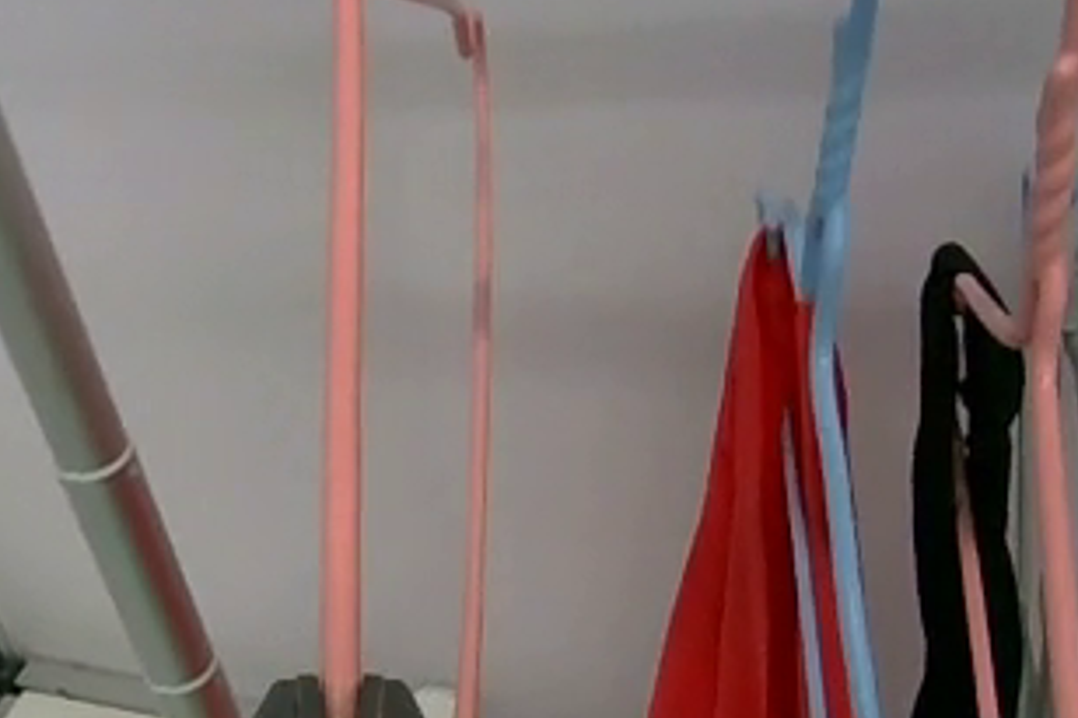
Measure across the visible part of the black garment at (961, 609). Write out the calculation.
Real size ≈ 2.4 cm
Edge pixels: (923, 609), (1018, 610)
Size in pixels = √((1018 - 923)² + (610 - 609)²) = 95 px
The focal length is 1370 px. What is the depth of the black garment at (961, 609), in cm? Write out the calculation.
Depth = focal length · real size / size in pixels = 1370 · 2.4 / 95 = 34.6 cm
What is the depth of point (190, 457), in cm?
65.4
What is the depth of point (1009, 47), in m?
0.39
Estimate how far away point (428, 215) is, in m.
0.51
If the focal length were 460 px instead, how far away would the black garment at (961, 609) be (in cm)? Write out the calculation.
Depth = focal length · real size / size in pixels = 460 · 2.4 / 95 = 11.6 cm
